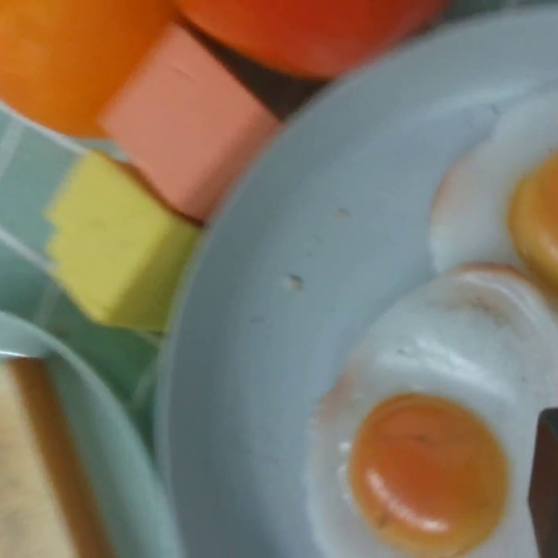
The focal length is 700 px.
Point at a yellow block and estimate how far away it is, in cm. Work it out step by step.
Pixel: (122, 242)
Endpoints: (48, 208), (177, 283)
Apparent size = √((177 − 48)² + (283 − 208)²) = 149 px
Actual size ≈ 4.3 cm
Distance = focal length × actual size ÷ apparent size = 700 × 4.3 ÷ 149 = 20.2 cm
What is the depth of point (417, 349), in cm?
18.2
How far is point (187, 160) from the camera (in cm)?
18.6
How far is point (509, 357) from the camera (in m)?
0.17
